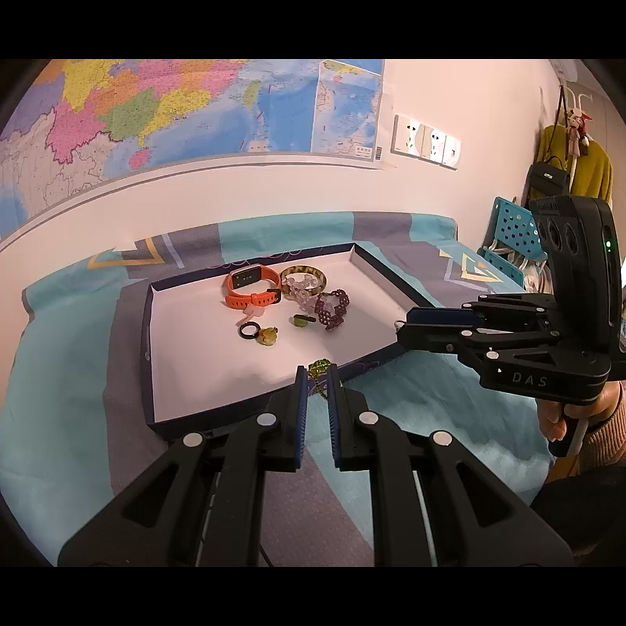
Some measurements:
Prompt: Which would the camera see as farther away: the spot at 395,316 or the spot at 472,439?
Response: The spot at 395,316, by depth.

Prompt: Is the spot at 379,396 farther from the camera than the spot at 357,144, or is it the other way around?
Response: The spot at 357,144 sits farther back.

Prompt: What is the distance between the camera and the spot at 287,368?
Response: Approximately 21.1 centimetres.

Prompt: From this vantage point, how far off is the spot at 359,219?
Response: It's roughly 45.1 centimetres from the lens.

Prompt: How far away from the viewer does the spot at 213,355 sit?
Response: The camera is 21.1 centimetres from the spot at 213,355.

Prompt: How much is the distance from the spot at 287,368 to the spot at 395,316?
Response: Roughly 14.8 centimetres.

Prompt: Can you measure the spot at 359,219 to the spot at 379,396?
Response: About 36.3 centimetres apart.

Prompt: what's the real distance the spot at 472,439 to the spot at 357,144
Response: Straight line: 47.6 centimetres.

